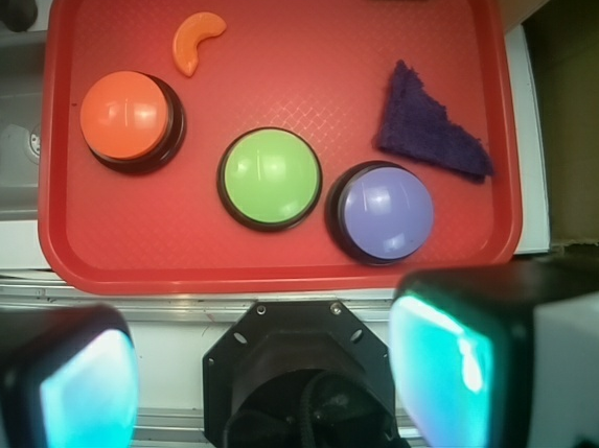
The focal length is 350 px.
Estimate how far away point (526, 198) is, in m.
0.308
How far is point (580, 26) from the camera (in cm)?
26.3
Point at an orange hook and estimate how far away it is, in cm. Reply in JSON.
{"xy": [198, 40], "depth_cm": 29.5}
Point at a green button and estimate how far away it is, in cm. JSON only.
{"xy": [270, 177], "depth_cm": 26.2}
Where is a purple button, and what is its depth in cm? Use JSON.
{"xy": [387, 212], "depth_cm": 26.3}
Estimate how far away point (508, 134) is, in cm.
29.5
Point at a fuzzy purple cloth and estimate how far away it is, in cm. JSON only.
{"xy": [425, 124], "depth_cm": 28.4}
